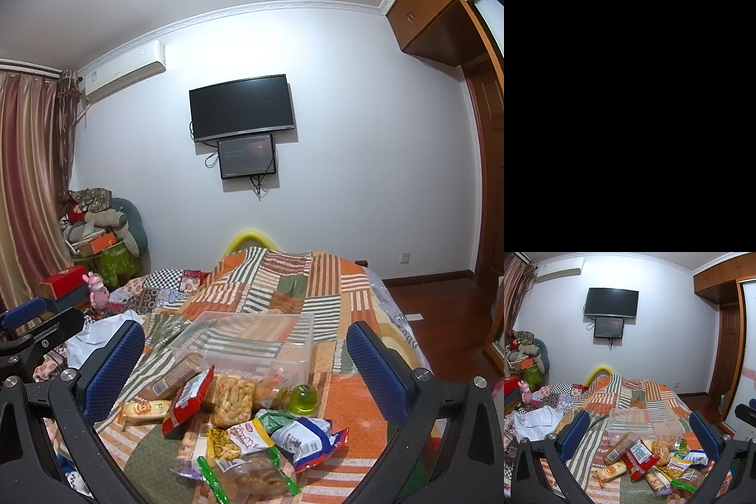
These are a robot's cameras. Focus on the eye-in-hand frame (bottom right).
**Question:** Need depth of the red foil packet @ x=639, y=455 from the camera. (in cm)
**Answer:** 25.5 cm.

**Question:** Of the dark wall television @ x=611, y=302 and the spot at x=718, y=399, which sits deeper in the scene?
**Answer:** The spot at x=718, y=399.

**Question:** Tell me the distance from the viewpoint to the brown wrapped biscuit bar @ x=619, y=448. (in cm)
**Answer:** 29.0 cm.

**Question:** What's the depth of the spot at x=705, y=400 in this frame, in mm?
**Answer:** 2028 mm.

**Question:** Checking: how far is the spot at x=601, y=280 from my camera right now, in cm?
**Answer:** 131.3 cm.

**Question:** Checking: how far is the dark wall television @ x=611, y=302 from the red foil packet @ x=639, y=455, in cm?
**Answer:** 171.2 cm.

